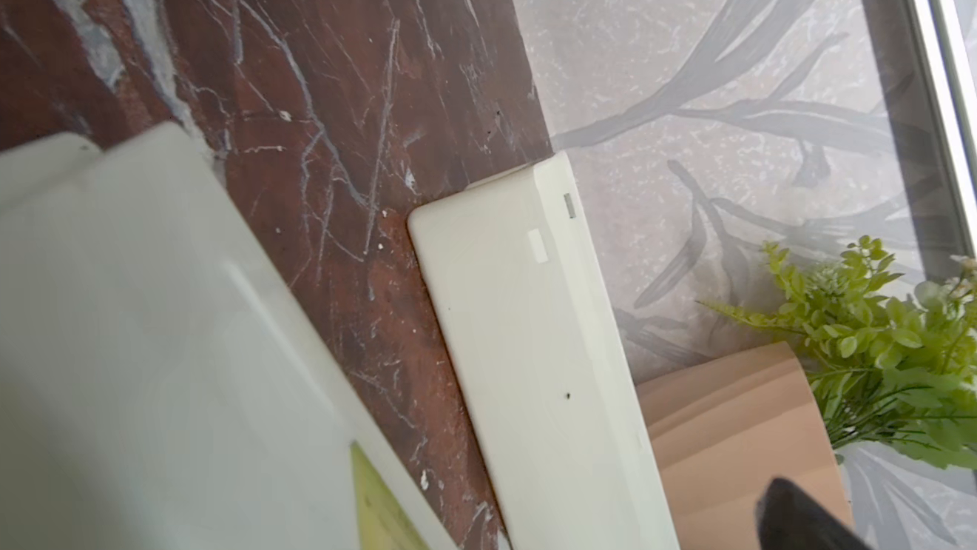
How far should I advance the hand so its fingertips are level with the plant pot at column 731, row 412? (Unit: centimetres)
The plant pot at column 731, row 412 is 27.2 cm ahead.

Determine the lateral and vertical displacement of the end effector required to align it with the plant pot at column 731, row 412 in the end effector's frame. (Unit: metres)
Move the gripper 0.203 m right and 0.267 m down.

